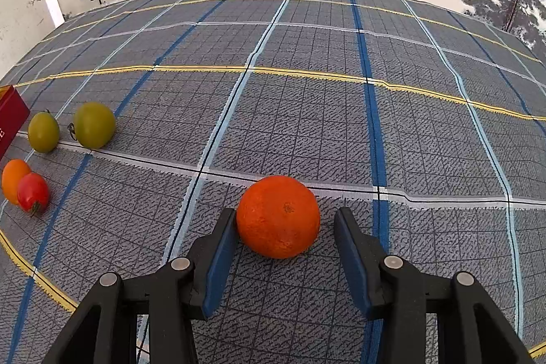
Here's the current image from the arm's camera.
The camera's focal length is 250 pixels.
The large orange near 277,216: how wide, in centimeters?
Answer:
approx. 3.6cm
What's the z-distance of the large orange near 277,216 from the camera, in centimeters?
Answer:
approx. 10.0cm
